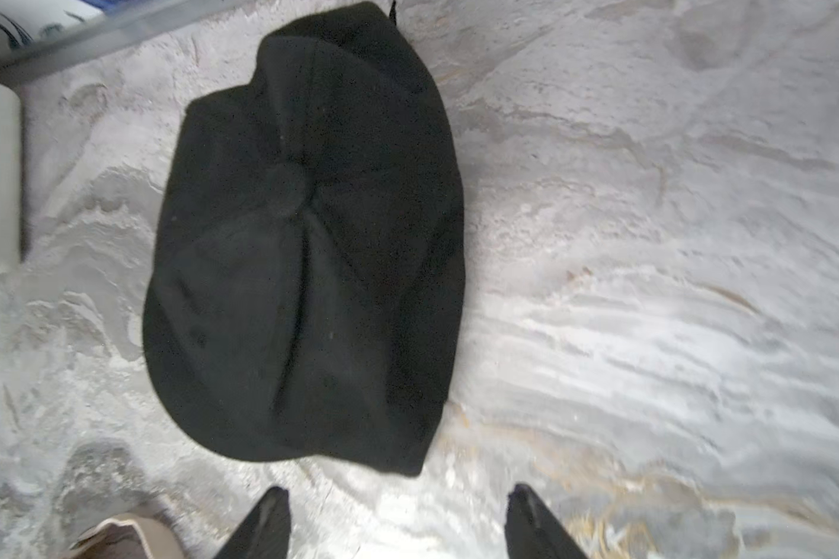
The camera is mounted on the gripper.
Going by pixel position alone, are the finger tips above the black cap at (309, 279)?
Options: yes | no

no

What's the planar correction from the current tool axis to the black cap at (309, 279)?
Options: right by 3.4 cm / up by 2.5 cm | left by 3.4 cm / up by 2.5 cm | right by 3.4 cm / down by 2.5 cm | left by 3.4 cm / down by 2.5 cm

left by 3.4 cm / up by 2.5 cm

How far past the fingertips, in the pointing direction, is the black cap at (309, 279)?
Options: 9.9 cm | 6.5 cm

6.5 cm

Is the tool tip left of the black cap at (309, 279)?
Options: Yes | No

No

